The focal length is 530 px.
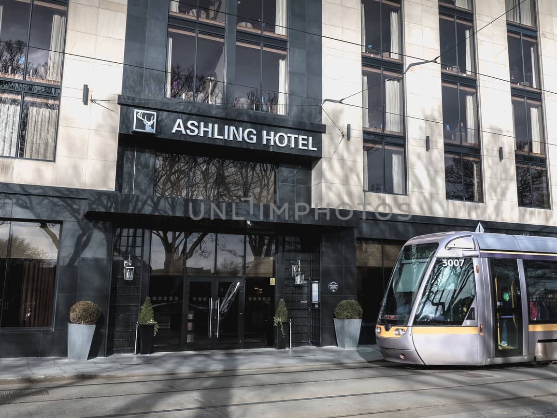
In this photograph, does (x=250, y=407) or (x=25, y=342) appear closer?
(x=250, y=407)

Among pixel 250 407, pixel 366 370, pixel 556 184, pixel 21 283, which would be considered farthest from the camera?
pixel 556 184

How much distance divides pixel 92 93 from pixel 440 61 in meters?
13.8

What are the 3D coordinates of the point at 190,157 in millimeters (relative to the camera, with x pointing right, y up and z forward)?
(-2994, 1740, 18143)

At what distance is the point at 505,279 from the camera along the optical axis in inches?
515

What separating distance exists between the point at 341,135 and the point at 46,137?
32.5 ft

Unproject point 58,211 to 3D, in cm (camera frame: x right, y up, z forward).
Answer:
(-649, -7, 1593)

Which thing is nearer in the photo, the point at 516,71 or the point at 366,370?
the point at 366,370

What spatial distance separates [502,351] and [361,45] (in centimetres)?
1283

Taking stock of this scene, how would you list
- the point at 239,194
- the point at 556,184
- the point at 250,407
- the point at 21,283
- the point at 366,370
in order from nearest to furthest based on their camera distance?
the point at 250,407
the point at 366,370
the point at 21,283
the point at 239,194
the point at 556,184

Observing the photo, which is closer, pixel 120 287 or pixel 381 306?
pixel 381 306

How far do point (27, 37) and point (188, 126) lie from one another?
5.47 m

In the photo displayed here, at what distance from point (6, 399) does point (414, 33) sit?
18.8 meters

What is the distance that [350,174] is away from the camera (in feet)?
63.7

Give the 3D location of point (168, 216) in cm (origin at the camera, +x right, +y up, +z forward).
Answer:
(-329, -22, 1601)

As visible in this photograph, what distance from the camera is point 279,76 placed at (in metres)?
19.6

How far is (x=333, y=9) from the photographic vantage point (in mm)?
20309

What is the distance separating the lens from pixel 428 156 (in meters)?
20.8

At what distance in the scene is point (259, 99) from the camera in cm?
1909

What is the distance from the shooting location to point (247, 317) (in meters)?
18.3

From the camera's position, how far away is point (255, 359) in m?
15.4

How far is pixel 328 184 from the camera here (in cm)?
1898

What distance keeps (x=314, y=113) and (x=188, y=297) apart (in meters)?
7.92
